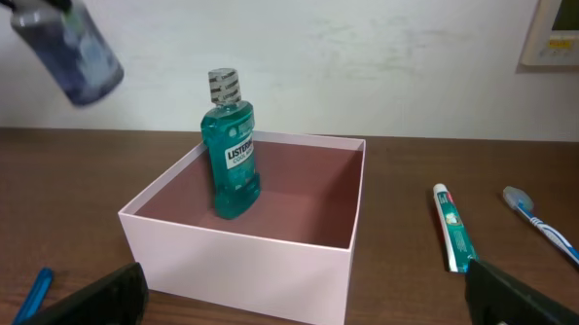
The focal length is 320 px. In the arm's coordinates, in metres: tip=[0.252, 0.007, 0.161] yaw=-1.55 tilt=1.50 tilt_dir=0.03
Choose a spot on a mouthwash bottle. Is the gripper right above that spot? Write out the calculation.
Mouthwash bottle: at (228, 122)
Going straight down, the gripper lands: below the image
Gap right in the image ≈ -0.077 m
Gap up in the image ≈ 0.251 m
Image right, in the arm's axes = (cos(yaw), sin(yaw)) = (cos(-1.55), sin(-1.55)) = (0.021, -1.000)
Image up, in the arm's axes = (-sin(yaw), cos(yaw)) = (1.000, 0.021)
Move = gap right × image right + gap up × image up = -0.077 × (0.021, -1.000) + 0.251 × (1.000, 0.021) = (0.249, 0.082) m
New position = tip + move = (0.252, 0.007) + (0.249, 0.082) = (0.501, 0.089) m
Length of the move = √(0.249² + 0.082²) = 0.262 m
Lined up (within 0.02 m)? 0.262 ≥ 0.02, so no
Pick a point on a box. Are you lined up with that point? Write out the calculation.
Box: at (263, 263)
Going straight down, the gripper lands: below the image
Gap right in the image ≈ -0.028 m
Gap up in the image ≈ 0.110 m
Image right, in the arm's axes = (cos(yaw), sin(yaw)) = (cos(-1.55), sin(-1.55)) = (0.021, -1.000)
Image up, in the arm's axes = (-sin(yaw), cos(yaw)) = (1.000, 0.021)
Move = gap right × image right + gap up × image up = -0.028 × (0.021, -1.000) + 0.110 × (1.000, 0.021) = (0.109, 0.030) m
New position = tip + move = (0.252, 0.007) + (0.109, 0.030) = (0.361, 0.037) m
Length of the move = √(0.109² + 0.030²) = 0.113 m
Lined up (within 0.02 m)? 0.113 ≥ 0.02, so no
